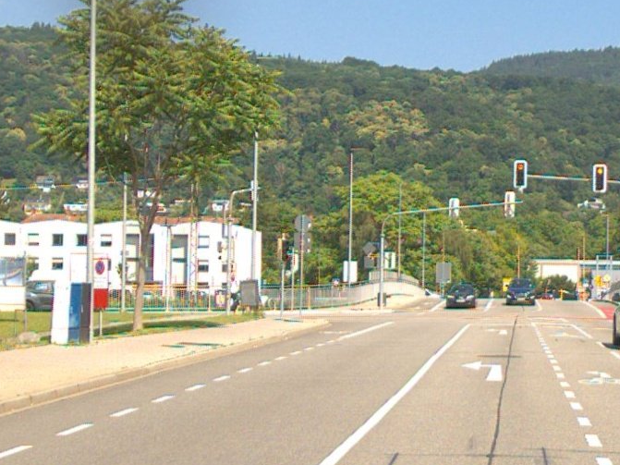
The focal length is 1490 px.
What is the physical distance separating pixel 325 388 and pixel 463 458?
8386 mm

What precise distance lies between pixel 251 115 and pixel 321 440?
25320 mm

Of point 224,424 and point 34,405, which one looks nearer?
point 224,424

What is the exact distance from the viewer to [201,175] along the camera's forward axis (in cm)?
3891

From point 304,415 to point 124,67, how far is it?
23.1 meters

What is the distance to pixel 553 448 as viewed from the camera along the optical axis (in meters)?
13.4

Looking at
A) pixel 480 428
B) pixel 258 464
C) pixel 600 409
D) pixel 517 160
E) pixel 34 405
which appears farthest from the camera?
pixel 517 160

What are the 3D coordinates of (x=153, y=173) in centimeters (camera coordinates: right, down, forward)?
(-424, -152, 4102)

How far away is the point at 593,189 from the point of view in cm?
5843

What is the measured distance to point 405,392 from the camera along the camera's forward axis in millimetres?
20411

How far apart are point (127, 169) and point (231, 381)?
18.3 metres

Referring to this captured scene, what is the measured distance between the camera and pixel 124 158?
40.4m

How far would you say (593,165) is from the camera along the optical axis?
58307 mm

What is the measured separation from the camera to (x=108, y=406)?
18.5 meters

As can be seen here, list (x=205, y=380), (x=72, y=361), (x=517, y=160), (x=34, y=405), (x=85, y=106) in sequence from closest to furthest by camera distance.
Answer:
(x=34, y=405), (x=205, y=380), (x=72, y=361), (x=85, y=106), (x=517, y=160)

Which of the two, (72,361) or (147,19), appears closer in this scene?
(72,361)

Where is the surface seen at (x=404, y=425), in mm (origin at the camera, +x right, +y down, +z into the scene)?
(979, 1915, 15440)

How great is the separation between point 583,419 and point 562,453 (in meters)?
3.43

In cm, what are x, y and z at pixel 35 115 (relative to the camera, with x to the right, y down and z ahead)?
(-692, -281, 3834)

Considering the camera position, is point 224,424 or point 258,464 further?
point 224,424

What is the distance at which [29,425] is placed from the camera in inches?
640

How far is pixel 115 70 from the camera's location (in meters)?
38.3

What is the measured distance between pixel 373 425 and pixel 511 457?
3.14 m
